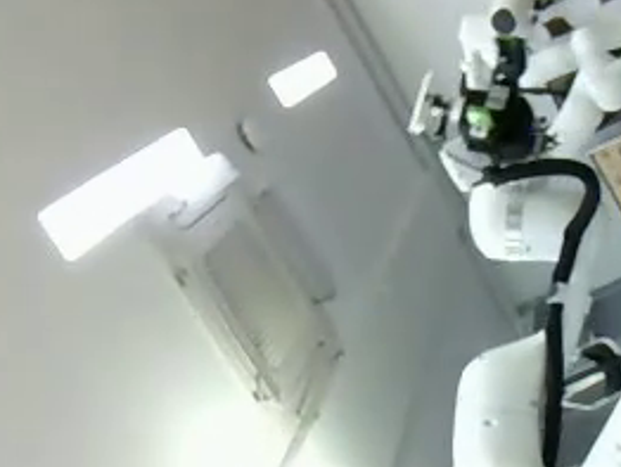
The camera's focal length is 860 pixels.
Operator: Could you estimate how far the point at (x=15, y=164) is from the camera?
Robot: 2.528 m
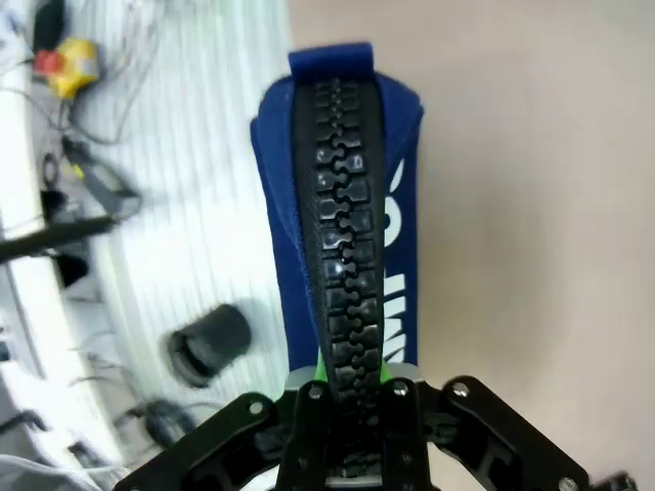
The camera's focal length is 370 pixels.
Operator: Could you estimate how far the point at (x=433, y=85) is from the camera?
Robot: 0.223 m
